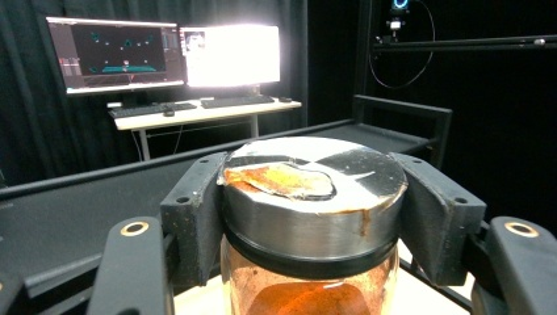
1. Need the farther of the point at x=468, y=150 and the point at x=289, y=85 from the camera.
the point at x=289, y=85
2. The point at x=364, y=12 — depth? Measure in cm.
133 centimetres
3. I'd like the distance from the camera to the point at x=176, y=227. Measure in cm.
7 centimetres
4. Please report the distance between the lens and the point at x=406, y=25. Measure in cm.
133 centimetres
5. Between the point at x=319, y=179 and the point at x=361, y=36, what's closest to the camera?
the point at x=319, y=179
